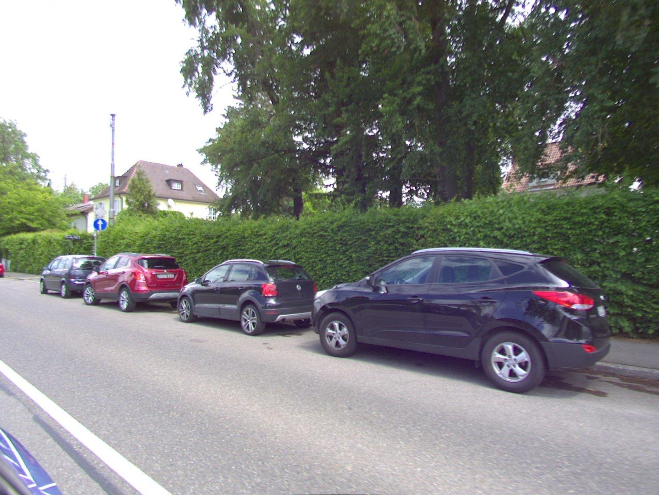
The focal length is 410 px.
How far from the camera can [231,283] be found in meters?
8.78

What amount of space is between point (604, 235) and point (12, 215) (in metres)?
53.1

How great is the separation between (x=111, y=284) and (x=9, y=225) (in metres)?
39.6

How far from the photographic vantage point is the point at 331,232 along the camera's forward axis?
11558 mm

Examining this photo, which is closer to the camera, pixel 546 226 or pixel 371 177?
pixel 546 226

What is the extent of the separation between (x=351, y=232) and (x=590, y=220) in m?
5.63

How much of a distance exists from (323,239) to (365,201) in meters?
5.07

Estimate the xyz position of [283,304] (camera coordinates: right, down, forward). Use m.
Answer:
(-0.88, 1.07, 8.03)

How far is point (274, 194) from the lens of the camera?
2216cm

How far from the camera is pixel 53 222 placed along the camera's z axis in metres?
44.3

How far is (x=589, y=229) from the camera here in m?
7.31

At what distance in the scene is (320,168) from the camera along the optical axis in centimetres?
2098

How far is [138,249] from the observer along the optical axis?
19.3 m

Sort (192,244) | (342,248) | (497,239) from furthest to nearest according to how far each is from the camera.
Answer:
(192,244) > (342,248) > (497,239)

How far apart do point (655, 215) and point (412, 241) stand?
464 centimetres

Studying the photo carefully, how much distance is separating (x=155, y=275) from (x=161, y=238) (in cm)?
681

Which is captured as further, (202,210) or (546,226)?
(202,210)

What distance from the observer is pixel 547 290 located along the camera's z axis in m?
4.49

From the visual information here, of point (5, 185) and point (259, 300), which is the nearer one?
point (259, 300)

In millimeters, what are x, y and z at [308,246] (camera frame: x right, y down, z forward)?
(-611, -37, 12171)

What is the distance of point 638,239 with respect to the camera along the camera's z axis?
6.88 meters

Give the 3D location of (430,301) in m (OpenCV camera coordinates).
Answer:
(1.32, 0.69, 5.31)

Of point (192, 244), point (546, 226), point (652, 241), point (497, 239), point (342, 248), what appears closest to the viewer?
point (652, 241)
